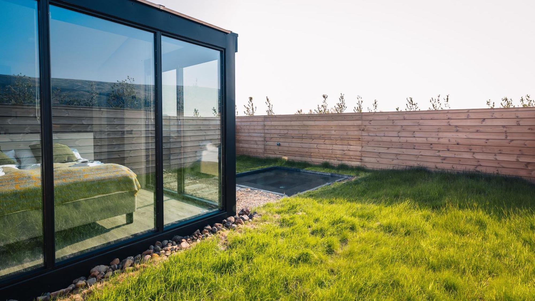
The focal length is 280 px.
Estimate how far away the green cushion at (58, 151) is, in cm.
225.6
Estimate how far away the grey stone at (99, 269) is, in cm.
240.0
